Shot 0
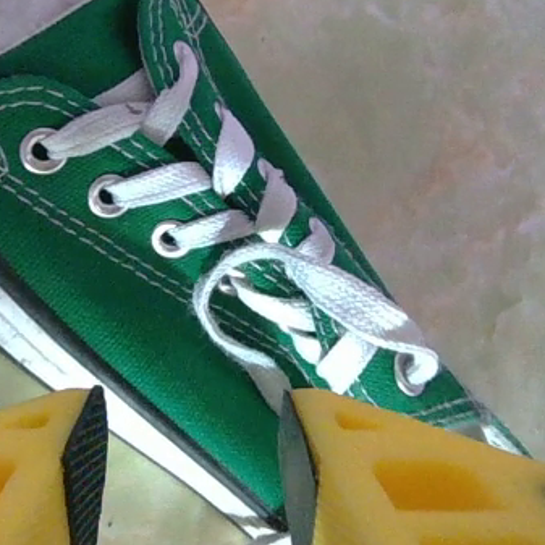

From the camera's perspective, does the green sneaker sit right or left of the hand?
left
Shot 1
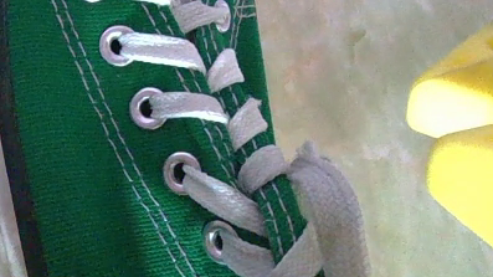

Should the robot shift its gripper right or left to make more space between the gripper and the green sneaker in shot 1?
right
